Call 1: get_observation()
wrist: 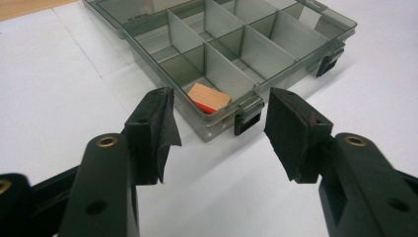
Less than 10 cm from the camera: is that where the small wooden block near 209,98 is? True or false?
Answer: False
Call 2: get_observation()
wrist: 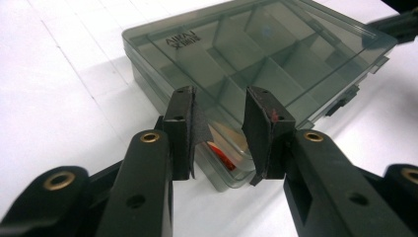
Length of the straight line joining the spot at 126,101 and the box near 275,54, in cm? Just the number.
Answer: 13.8
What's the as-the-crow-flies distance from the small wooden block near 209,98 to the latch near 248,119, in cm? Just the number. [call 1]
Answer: 3.9
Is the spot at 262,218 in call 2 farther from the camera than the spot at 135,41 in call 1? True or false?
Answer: False
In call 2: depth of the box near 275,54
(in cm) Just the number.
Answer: 19.4
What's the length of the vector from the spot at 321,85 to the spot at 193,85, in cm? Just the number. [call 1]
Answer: 13.4
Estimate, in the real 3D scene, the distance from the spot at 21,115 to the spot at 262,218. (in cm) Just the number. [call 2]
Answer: 19.4
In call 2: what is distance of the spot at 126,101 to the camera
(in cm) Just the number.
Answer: 18.2
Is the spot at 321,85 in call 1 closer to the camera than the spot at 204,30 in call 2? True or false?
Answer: False
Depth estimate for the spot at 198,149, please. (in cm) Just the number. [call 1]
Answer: 17.5
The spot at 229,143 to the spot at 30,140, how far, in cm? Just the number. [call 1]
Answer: 16.2
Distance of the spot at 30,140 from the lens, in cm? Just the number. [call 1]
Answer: 17.1
